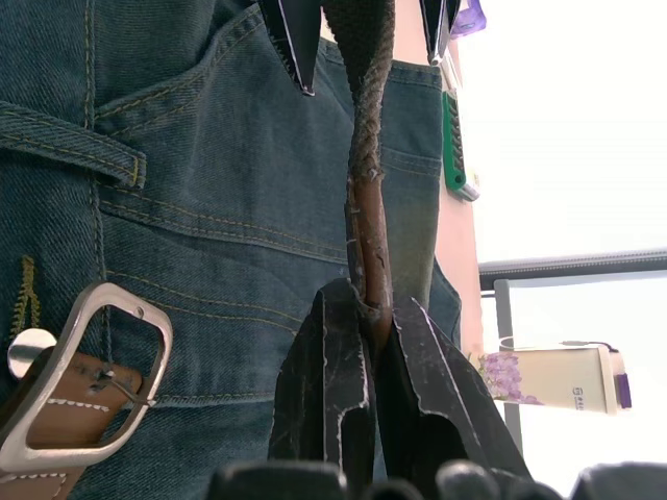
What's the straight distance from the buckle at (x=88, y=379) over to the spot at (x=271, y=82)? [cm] 17.7 cm
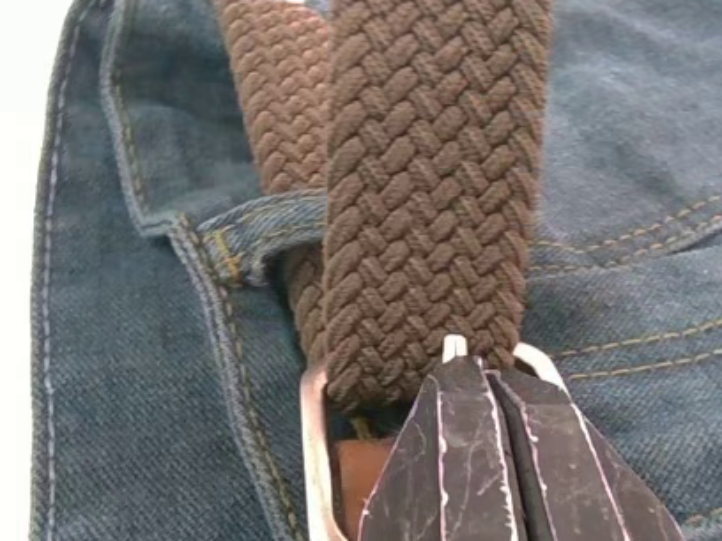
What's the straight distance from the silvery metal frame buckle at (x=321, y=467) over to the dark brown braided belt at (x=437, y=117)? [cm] 5.2 cm
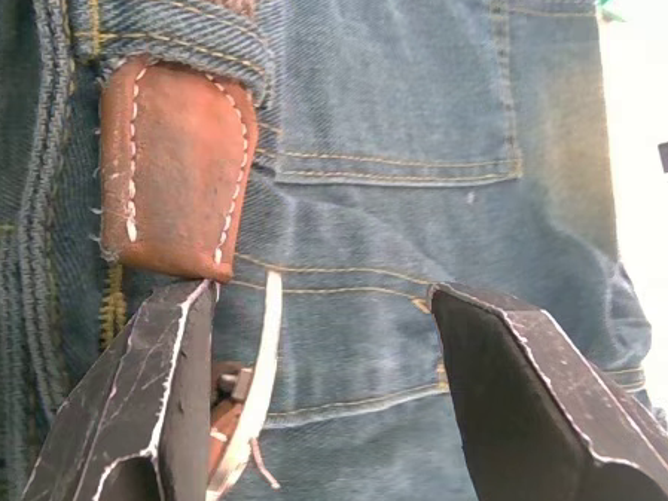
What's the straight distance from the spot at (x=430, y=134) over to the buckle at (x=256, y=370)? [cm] 14.8 cm
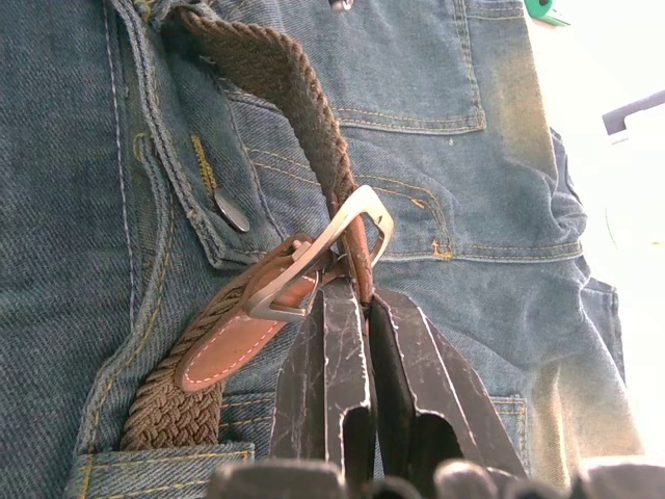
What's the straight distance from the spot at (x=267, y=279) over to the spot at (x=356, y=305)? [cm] 3.1 cm
